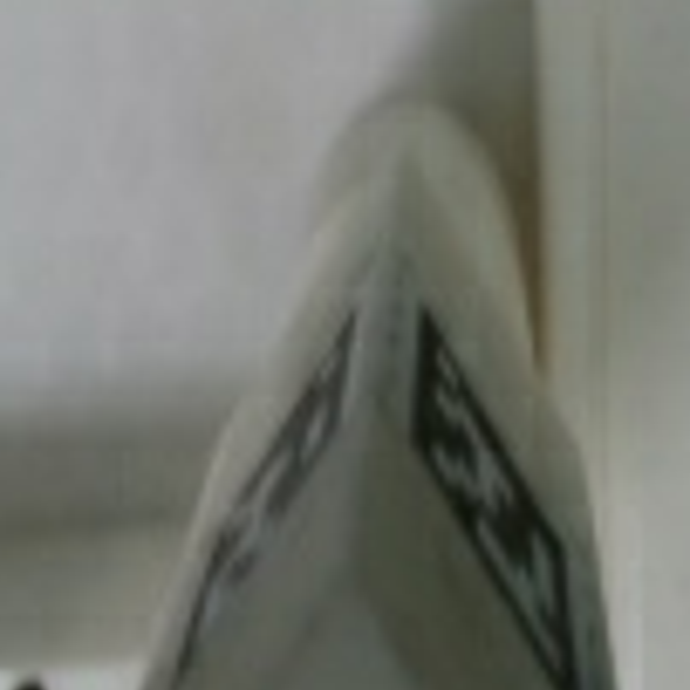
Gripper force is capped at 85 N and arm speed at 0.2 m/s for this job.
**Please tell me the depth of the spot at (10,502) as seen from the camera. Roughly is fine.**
approx. 16 centimeters

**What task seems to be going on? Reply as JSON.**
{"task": "unclear", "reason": "the view is a blurry close-up and no clear action is visible"}

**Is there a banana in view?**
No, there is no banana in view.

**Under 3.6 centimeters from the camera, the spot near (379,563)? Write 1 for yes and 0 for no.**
0

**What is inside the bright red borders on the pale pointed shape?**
The borders are black, not red, and they hold blurry dark and light patterns.

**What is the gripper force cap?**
The gripper force is capped at 85 N.

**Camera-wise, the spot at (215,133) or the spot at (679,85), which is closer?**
the spot at (679,85)

